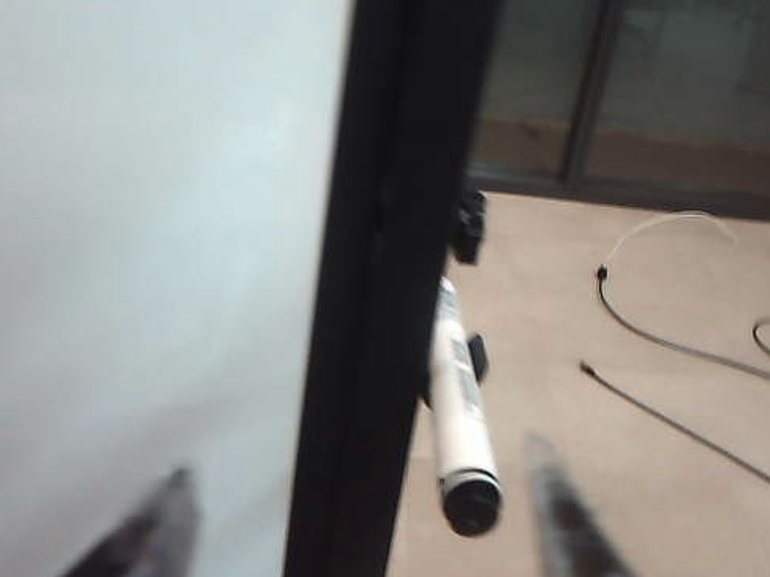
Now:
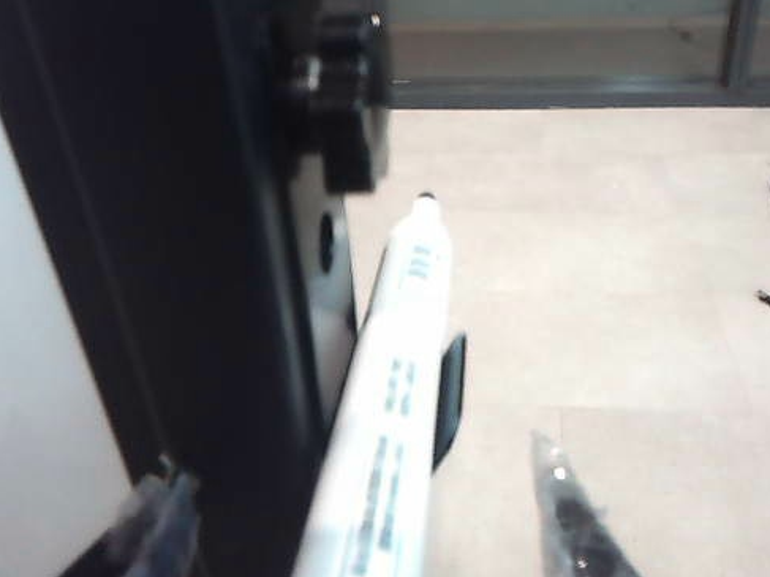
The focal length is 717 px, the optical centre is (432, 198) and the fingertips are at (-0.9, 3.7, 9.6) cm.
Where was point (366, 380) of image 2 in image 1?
[445, 346]
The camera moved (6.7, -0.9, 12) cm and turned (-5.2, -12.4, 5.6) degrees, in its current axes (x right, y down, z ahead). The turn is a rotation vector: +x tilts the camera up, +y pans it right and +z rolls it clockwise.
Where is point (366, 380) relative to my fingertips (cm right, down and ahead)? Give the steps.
In image 1: (445, 346)
Lens distortion: small
With the camera's turn undone = (445, 346) rotated by (5.2, 12.4, -5.6) degrees = (613, 273)
Parallax in x = 613 − 366 = 247 px
Pixels from centre = 613 − 432 = 181 px
Depth = (focal length × move right − pixels from centre × move ahead) ÷ parallax = (717 × 6.7 − 181 × 12) ÷ 247 = (4803.9 − 2172) ÷ 247 = 2631.9 ÷ 247 = 10.7 cm
Right of the camera = (x − centre x) × depth ÷ focal length = (366 − 432) × 10.7 ÷ 717 = -1.0 cm
Down from the camera = (y − centre y) × depth ÷ focal length = (380 − 198) × 10.7 ÷ 717 = 2.7 cm
From the fingertips = (right, down, depth) − fingertips = (-1.0, 2.7, 10.7) − (-0.9, 3.7, 9.6) = (-0.1, -1.0, 1.1) cm
Between the fingers? maybe
